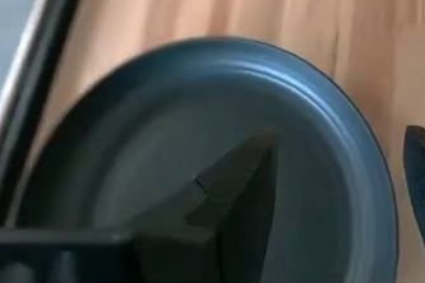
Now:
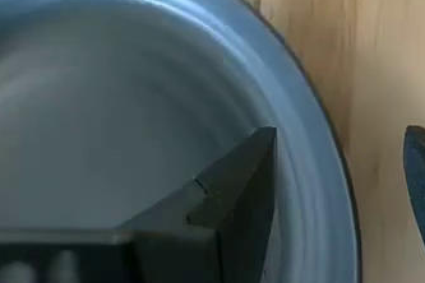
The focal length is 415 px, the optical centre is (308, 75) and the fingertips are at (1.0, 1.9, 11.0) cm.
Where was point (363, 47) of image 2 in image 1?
[397, 114]
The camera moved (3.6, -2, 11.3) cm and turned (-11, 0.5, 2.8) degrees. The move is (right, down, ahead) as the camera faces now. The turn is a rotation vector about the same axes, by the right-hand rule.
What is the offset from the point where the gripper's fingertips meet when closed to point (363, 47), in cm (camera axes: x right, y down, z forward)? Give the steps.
Match in image 1: (397, 114)
Lens distortion: small
Corrected for the turn = (397, 114) rotated by (11, -0.5, -2.8) degrees = (393, 30)
Shift in x = 393 - 363 = 30 px
Pixels from centre = 393 - 308 = 85 px
Depth = (focal length * move right - pixels from centre * move ahead) / shift = (415 * 3.6 - 85 * 11.3) / 30 = (1494 - 960.5) / 30 = 533.5 / 30 = 17.8 cm
Right of the camera = (x - centre x) * depth / focal length = (363 - 308) * 17.8 / 415 = 2.4 cm
Down from the camera = (y - centre y) * depth / focal length = (47 - 75) * 17.8 / 415 = -1.2 cm
Offset = (right, down, depth) - fingertips = (2.4, -1.2, 17.8) - (1.0, 1.9, 11.0) = (1.4, -3.1, 6.8) cm
If I closed now, would that point be between the fingertips? no
